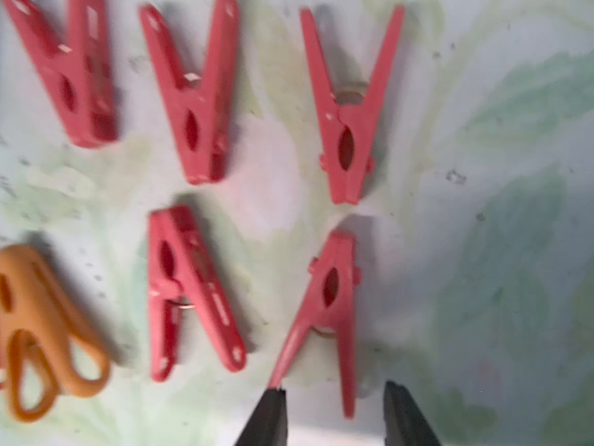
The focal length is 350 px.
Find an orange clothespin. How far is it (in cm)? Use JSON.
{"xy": [38, 319], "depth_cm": 12.0}
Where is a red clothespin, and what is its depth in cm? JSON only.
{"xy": [75, 66], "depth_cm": 11.5}
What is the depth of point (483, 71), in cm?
10.9
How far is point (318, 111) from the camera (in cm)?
10.5
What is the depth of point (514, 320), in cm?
11.2
